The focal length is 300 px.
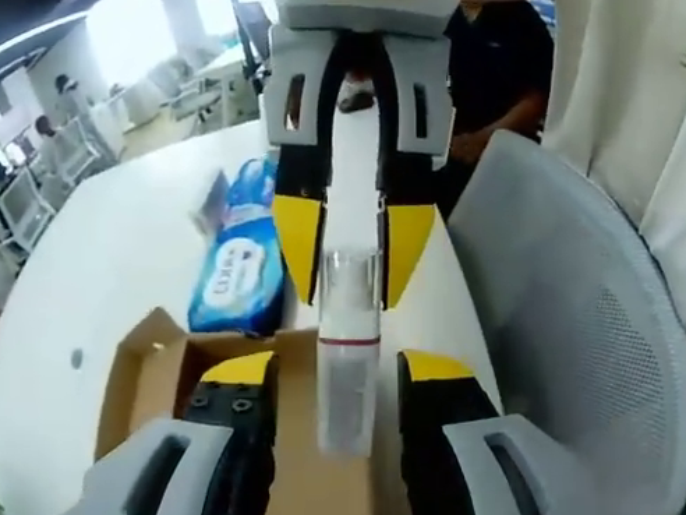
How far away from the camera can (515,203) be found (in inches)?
10.95

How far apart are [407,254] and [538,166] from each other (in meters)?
0.23

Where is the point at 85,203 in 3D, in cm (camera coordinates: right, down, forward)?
(-82.9, -14.4, 66.6)

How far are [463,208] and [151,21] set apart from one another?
530.2 centimetres

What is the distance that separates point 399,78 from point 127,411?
0.42 m

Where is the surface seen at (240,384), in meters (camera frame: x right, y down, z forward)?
(-0.033, 0.042, 0.085)

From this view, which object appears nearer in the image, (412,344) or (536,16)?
(412,344)

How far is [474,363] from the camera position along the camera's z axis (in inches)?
10.56

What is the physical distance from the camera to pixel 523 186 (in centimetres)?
26.3

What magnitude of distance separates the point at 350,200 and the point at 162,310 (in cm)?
31.9

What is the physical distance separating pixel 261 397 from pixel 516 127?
3.036 ft

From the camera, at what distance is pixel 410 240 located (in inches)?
4.74

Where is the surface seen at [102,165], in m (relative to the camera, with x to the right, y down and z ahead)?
(-2.748, -0.950, 2.396)

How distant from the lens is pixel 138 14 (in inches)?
99.65

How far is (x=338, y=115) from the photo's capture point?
670mm

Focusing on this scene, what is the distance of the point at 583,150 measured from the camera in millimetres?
209

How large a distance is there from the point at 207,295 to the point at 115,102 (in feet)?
15.48

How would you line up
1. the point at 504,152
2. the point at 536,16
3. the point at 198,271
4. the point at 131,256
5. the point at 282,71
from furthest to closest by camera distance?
1. the point at 536,16
2. the point at 131,256
3. the point at 198,271
4. the point at 504,152
5. the point at 282,71

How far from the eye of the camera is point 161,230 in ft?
1.61

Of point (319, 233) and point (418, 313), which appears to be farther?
point (418, 313)

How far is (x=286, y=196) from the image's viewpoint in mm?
117

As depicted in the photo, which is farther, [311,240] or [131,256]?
[131,256]

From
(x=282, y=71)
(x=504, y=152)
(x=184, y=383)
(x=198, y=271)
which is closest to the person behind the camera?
(x=282, y=71)
